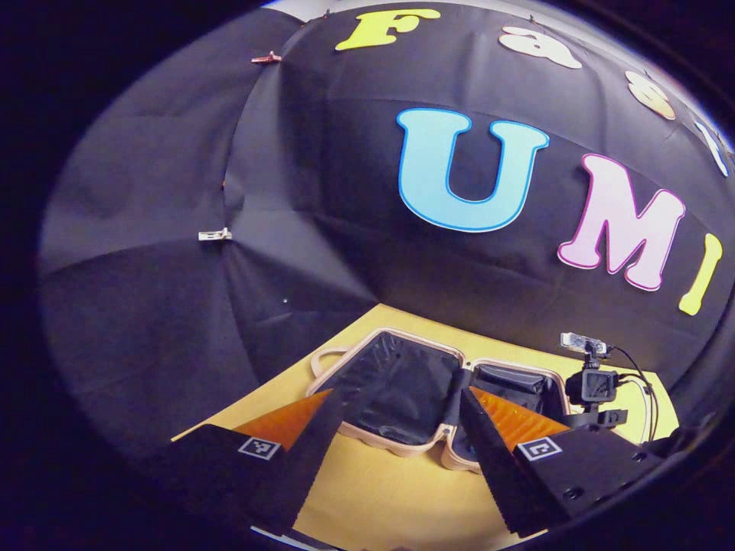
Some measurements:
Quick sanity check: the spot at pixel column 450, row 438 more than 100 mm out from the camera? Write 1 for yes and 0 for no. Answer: 1
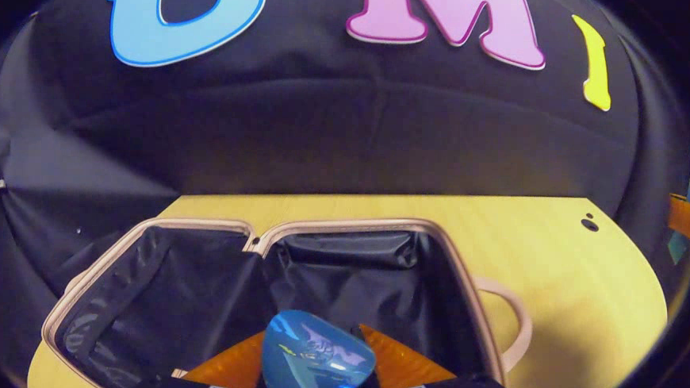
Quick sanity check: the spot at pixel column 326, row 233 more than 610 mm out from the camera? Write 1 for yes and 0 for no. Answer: 0
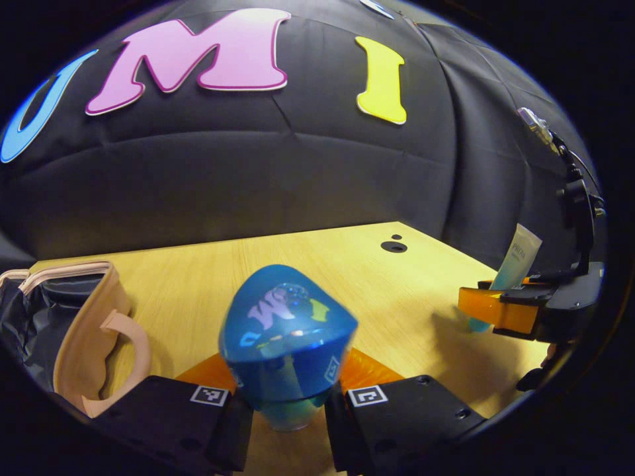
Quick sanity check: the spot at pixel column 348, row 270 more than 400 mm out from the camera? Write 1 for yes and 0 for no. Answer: 0
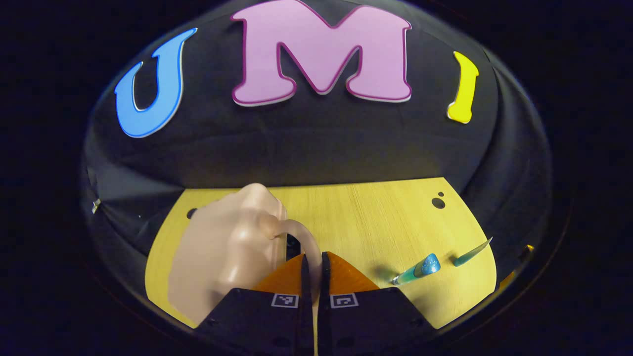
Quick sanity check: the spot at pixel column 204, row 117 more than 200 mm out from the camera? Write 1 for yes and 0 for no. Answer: 1
